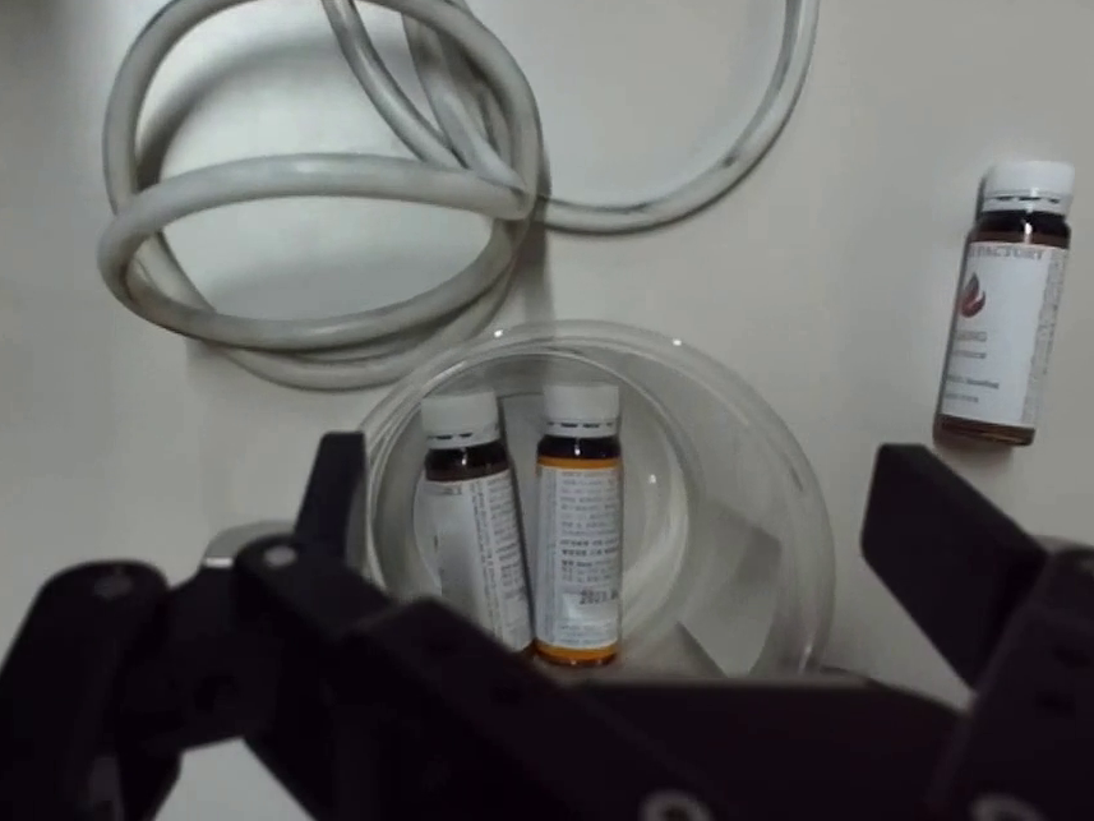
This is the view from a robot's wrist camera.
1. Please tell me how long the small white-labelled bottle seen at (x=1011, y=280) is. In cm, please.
7.8cm
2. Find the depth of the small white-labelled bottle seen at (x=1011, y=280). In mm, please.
257mm
